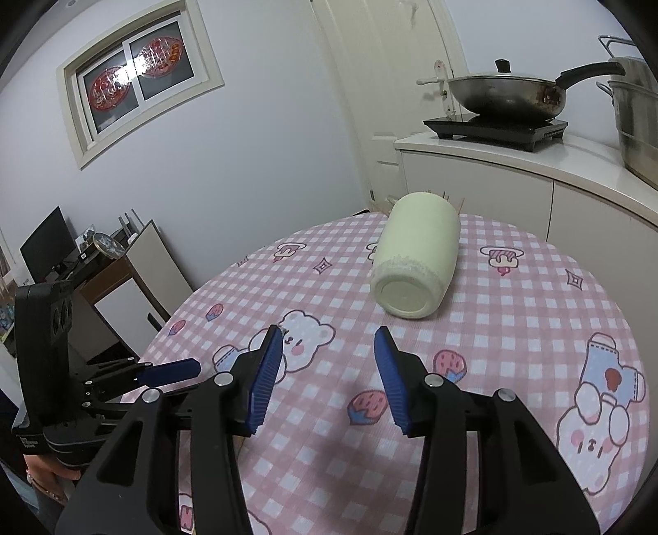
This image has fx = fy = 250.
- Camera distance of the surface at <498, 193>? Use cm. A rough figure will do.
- Somewhere near 36 centimetres.
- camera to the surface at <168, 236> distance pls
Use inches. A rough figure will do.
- Estimated at 52 inches.
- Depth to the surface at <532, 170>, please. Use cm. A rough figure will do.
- That's 28 centimetres.
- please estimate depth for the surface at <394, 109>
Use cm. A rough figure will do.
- About 106 centimetres.
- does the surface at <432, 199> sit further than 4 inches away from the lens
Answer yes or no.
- yes
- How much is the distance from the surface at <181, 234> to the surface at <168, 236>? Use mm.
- roughly 90 millimetres
